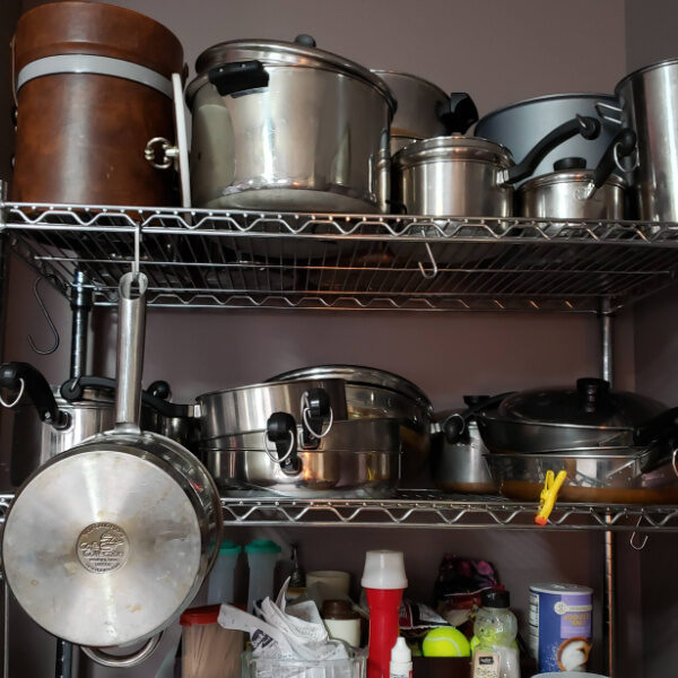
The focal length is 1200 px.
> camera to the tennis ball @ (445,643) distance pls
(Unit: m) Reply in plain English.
1.70 meters, roughly.
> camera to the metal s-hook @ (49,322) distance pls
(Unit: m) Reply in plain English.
1.88 meters, roughly.
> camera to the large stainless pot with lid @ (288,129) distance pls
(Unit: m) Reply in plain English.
1.52 meters, roughly.
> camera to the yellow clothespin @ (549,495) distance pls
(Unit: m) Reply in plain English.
1.54 meters, roughly.
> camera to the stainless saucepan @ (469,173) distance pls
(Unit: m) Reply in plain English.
1.61 meters, roughly.
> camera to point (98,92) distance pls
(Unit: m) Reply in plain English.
1.55 meters, roughly.
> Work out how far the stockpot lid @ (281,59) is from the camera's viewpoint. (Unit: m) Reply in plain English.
1.52 meters.
